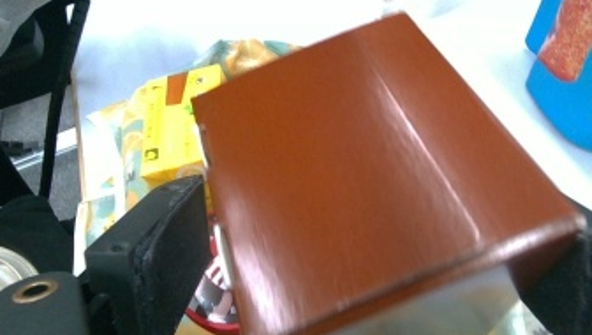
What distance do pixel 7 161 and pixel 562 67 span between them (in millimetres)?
602

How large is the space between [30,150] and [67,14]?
102.8 cm

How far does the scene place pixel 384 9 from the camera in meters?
0.341

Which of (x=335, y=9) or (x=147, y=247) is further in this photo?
(x=335, y=9)

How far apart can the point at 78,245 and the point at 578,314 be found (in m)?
0.290

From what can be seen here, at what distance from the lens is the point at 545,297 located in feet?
0.246

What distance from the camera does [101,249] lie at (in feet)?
0.225

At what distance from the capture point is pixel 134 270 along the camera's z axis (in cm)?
6.9

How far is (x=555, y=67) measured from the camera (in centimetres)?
26.0

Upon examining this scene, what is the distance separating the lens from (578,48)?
0.778 ft

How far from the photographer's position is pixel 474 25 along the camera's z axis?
357 mm

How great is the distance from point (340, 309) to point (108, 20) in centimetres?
50.5

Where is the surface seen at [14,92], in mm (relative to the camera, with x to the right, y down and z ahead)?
(-946, -251, 1381)

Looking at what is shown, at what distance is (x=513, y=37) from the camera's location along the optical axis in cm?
33.9

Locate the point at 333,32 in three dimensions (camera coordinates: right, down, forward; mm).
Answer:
(39, -136, 390)

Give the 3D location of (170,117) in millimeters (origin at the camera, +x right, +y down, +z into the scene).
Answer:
(-61, -24, 195)

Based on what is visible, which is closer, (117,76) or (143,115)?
(143,115)

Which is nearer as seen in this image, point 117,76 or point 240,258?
point 240,258

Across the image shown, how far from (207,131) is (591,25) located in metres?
0.258

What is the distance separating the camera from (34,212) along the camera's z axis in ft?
1.332

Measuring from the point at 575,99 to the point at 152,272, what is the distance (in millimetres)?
289

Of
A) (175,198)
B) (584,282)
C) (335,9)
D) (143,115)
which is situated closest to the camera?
(584,282)

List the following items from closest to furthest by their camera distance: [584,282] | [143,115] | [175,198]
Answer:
[584,282]
[175,198]
[143,115]
